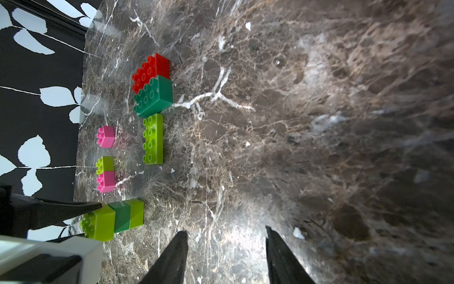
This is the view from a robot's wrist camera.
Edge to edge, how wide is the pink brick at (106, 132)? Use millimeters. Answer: Approx. 40 millimeters.
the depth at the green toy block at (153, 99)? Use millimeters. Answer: Approx. 202 millimeters.
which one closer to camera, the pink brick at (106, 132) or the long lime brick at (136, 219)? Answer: The long lime brick.
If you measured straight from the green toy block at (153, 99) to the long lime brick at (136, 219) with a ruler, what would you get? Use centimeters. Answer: Approx. 16.2 centimeters.
